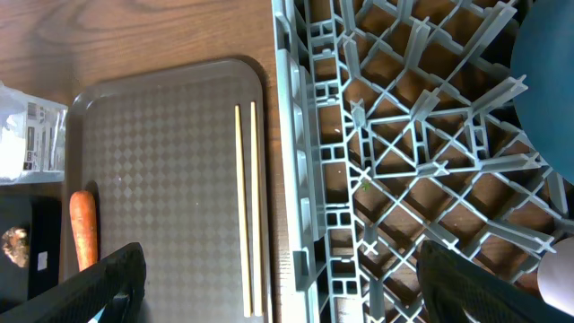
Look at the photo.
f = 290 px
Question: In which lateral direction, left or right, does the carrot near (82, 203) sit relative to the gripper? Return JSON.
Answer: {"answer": "left"}

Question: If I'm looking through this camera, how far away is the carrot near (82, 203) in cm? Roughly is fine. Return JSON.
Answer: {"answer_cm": 38}

